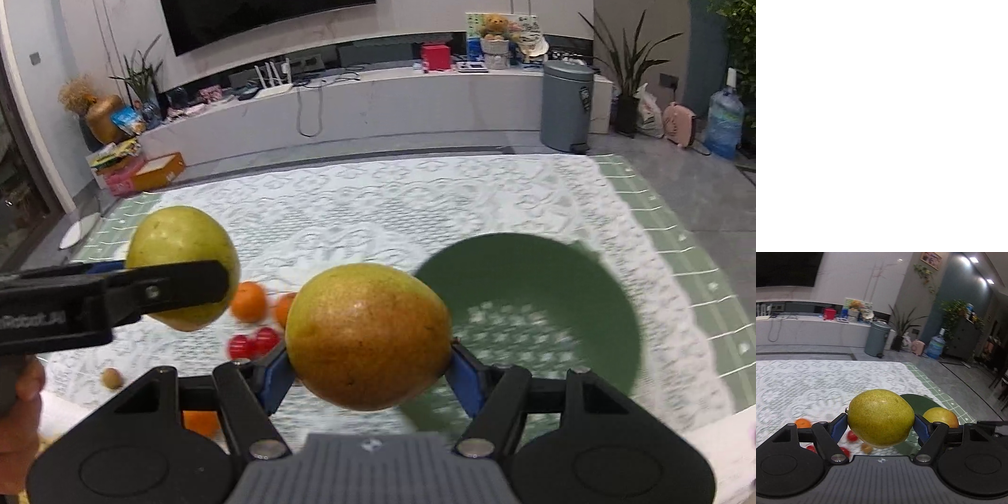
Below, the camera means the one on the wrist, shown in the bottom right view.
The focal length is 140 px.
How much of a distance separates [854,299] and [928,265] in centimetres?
139.4

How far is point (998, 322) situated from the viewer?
11.655ft

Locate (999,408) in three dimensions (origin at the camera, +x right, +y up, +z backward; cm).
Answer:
(194.8, -48.7, -176.7)

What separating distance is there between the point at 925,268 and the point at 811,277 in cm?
174.3

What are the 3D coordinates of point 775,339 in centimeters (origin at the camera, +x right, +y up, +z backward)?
(-123.0, 45.1, -129.6)

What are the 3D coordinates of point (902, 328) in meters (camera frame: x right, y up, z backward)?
(0.316, 0.760, -2.098)

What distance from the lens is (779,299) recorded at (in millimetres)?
1245

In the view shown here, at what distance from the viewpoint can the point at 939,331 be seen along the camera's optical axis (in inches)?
104.83

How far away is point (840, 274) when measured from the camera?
142.8 cm

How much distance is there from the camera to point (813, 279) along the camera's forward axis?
49.34 inches

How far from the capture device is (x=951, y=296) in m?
2.27

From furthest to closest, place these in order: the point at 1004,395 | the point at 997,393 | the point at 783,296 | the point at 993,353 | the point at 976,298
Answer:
the point at 993,353, the point at 976,298, the point at 997,393, the point at 1004,395, the point at 783,296

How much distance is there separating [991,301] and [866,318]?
12.619 feet

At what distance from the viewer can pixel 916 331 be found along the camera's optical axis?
98.28 inches

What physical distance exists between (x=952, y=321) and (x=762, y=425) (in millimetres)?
2990

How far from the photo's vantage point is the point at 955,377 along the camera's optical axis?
2.11 m

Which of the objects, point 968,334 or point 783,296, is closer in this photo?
point 783,296

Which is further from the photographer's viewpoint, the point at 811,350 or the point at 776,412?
the point at 811,350

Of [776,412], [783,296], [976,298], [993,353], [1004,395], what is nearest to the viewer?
[776,412]

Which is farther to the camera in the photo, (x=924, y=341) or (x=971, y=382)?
(x=924, y=341)

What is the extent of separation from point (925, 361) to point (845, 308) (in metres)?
1.46

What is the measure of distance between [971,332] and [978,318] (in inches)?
23.46

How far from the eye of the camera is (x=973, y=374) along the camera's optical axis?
266.8cm
